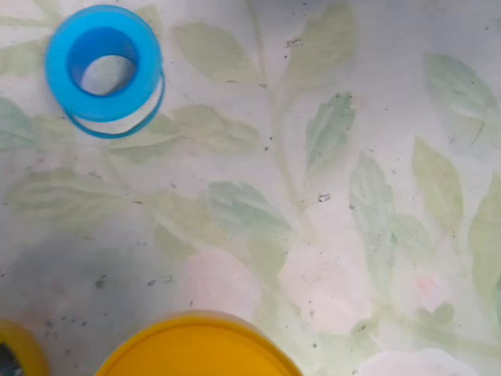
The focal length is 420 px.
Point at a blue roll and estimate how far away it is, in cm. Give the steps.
Position in the image: (102, 32)
Endpoints: (47, 79), (161, 65)
Apparent size = √((161 − 47)² + (79 − 65)²) = 115 px
Real size ≈ 5.2 cm
Distance from the camera = focal length × real size ÷ apparent size = 420 × 5.2 ÷ 115 = 19.0 cm
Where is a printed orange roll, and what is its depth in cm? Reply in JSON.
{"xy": [201, 353], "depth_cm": 9.0}
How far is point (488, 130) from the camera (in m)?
0.211
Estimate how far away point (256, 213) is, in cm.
20.1
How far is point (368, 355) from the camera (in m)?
0.191
